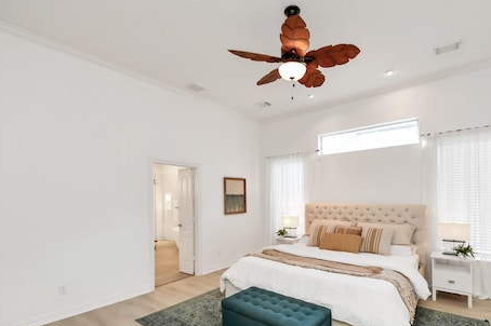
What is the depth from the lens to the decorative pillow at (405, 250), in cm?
377.4
